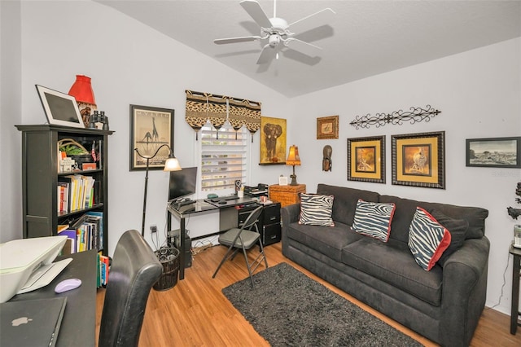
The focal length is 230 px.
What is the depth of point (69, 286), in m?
1.04
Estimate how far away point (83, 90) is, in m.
2.31
